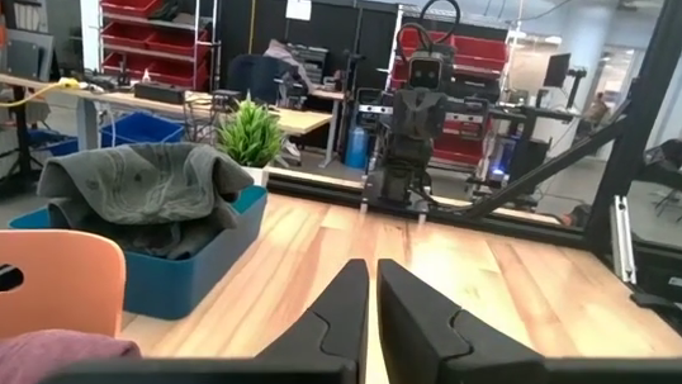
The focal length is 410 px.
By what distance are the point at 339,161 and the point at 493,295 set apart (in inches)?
177.52

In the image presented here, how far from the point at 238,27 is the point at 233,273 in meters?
5.162

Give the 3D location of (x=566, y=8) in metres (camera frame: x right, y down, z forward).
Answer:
(2.358, -1.927, 4.383)

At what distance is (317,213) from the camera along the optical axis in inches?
28.40

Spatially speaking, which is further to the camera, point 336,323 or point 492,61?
point 492,61

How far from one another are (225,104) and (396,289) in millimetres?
2177

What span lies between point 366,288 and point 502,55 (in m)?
4.908

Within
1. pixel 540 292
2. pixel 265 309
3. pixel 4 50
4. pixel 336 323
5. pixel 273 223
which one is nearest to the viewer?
pixel 336 323

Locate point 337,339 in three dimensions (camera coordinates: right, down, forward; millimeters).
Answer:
(-1, 23, 63)

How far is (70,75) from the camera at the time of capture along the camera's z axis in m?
2.395

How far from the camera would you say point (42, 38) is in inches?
89.07

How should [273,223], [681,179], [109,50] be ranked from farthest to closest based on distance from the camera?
[109,50]
[681,179]
[273,223]

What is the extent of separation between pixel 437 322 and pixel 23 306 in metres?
0.298

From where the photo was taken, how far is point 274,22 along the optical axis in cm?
499.7

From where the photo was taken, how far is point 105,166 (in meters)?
0.381

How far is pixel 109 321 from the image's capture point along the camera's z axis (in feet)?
0.858

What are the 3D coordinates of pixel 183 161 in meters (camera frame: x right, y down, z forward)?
(-0.175, -0.033, 0.452)

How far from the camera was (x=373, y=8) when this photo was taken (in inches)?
188.48

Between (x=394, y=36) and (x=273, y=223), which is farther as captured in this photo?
(x=394, y=36)

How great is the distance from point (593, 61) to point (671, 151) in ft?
13.847

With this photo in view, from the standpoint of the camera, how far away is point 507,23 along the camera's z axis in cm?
456.4

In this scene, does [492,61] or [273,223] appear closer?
[273,223]

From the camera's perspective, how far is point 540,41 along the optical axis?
4378 mm
